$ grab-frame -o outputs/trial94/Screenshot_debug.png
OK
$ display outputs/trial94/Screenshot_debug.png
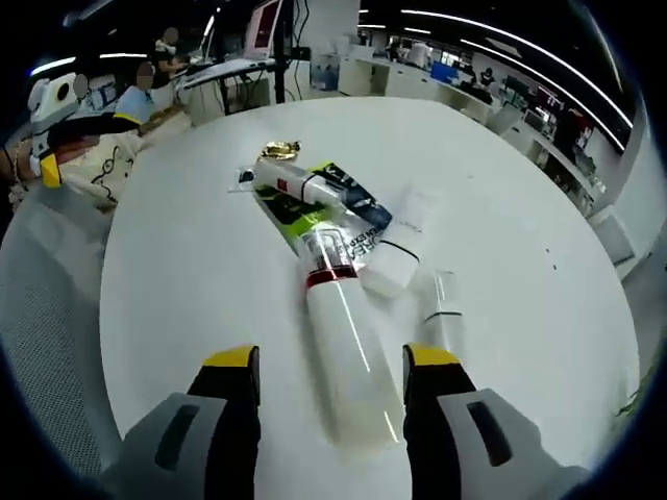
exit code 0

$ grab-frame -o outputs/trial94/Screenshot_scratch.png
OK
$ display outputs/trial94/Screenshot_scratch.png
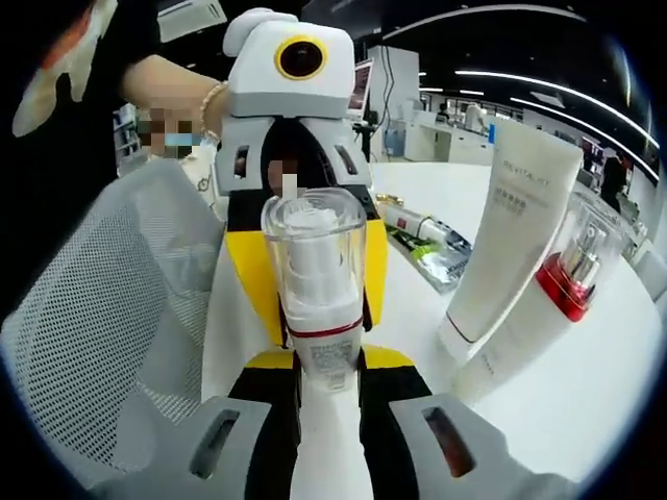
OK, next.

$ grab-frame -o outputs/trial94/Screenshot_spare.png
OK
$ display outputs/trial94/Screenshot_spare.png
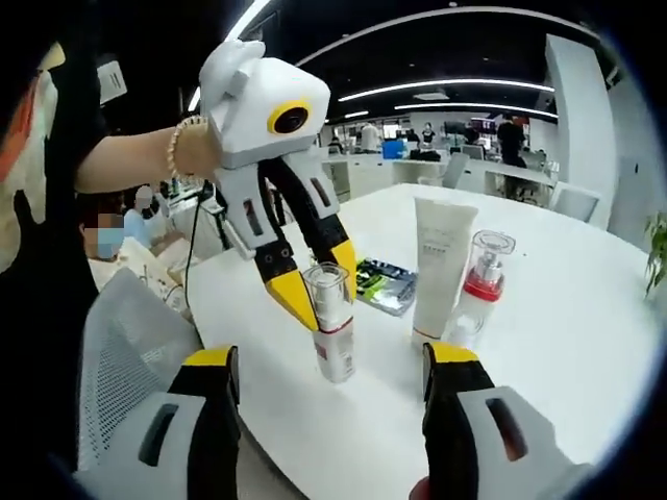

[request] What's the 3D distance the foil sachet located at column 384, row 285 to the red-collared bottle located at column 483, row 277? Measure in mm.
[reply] 236 millimeters
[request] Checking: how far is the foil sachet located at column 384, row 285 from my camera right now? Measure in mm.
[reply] 383 millimeters
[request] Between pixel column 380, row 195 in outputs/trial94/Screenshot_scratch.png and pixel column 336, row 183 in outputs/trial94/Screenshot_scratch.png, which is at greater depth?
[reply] pixel column 380, row 195 in outputs/trial94/Screenshot_scratch.png
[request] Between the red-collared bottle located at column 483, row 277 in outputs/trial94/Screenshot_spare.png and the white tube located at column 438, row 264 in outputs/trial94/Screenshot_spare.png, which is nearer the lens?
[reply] the red-collared bottle
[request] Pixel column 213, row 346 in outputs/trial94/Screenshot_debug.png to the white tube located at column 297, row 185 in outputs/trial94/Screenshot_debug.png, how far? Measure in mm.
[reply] 180 millimeters
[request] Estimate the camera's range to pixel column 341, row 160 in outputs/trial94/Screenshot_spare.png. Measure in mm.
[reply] 3232 millimeters
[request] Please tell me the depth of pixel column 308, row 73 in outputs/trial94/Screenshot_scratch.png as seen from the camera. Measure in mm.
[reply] 93 millimeters
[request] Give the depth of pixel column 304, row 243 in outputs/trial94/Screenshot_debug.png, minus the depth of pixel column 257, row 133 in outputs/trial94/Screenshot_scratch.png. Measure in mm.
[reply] 72 millimeters
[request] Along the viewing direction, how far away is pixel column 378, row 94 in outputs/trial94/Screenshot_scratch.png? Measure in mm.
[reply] 3496 millimeters
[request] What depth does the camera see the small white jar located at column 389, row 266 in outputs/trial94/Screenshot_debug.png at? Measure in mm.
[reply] 171 millimeters
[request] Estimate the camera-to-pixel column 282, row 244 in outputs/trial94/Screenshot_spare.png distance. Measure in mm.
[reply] 145 millimeters
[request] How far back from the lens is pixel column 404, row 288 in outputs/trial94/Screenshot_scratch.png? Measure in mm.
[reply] 238 millimeters
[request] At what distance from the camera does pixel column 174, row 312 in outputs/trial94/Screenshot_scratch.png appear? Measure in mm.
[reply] 208 millimeters
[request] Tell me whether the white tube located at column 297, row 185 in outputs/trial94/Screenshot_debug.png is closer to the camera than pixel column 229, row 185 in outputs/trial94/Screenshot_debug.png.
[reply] yes
